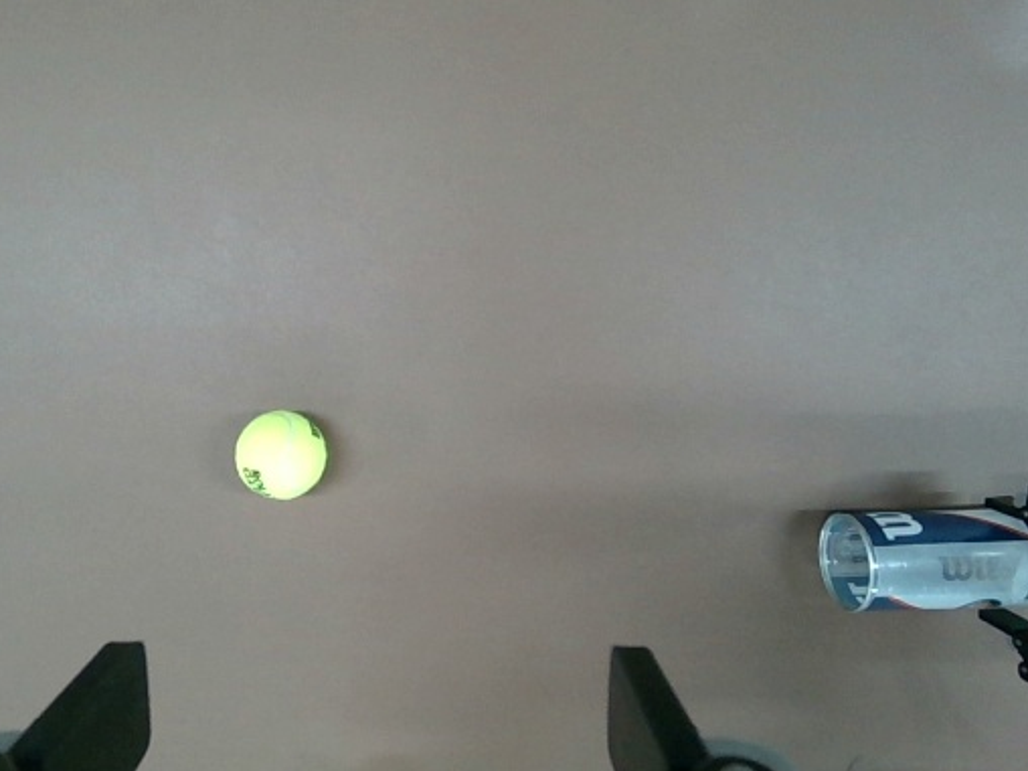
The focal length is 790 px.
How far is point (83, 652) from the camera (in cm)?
65.2
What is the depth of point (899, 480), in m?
0.638
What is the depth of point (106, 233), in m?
0.621
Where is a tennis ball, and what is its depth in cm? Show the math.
Pixel: (280, 446)
Edge pixels: (249, 423), (312, 486)
Size in the image = √((312 − 249)² + (486 − 423)²) = 89 px
True size ≈ 6.7 cm
Distance from the camera = focal length × true size / size in the image = 790 × 6.7 / 89 = 59.5 cm
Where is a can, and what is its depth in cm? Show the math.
Pixel: (939, 557)
Edge pixels: (932, 511), (935, 608)
Size in the image = √((935 − 932)² + (608 − 511)²) = 97 px
True size ≈ 6.9 cm
Distance from the camera = focal length × true size / size in the image = 790 × 6.9 / 97 = 56.2 cm
